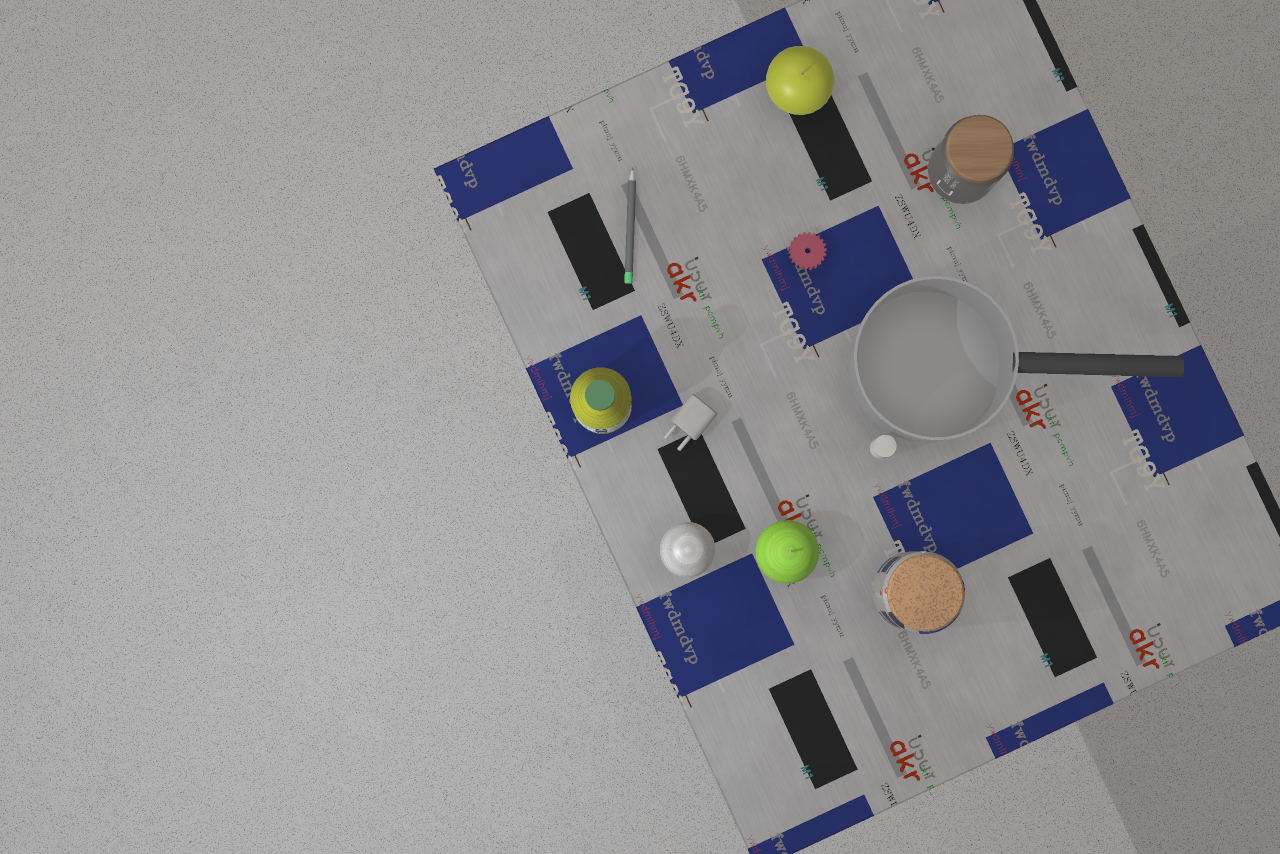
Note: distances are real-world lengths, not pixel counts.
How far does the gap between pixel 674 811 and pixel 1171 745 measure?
0.68 meters

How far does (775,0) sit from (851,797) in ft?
4.03

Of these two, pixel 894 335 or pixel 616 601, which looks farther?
pixel 616 601

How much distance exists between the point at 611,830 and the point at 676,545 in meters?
0.83

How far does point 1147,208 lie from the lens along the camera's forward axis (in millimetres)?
3131

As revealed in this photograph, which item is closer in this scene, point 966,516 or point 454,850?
point 966,516

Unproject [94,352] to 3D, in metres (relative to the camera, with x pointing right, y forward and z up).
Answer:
(-0.750, 3.125, 0.102)

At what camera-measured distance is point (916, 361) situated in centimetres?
243.4

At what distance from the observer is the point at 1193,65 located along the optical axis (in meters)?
3.14

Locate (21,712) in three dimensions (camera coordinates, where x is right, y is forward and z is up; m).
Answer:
(-0.843, 3.098, -0.389)

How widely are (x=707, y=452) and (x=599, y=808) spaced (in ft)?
2.72

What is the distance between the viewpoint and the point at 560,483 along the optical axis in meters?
3.11

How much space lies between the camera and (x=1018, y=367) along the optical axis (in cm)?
234.4

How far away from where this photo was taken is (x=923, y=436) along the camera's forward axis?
92.07 inches

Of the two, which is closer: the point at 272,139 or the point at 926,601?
the point at 926,601

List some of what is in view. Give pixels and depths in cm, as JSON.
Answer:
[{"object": "bottle", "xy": [601, 400], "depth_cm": 228.6}, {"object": "ball", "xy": [687, 549], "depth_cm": 236.9}]

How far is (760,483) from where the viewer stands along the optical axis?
2.43 metres

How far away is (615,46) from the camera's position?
10.321 ft
